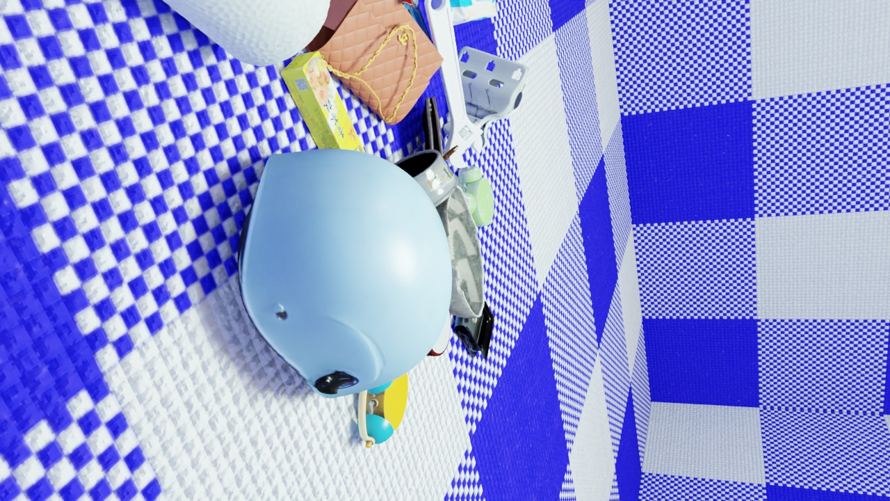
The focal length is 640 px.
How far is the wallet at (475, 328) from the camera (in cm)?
105.1
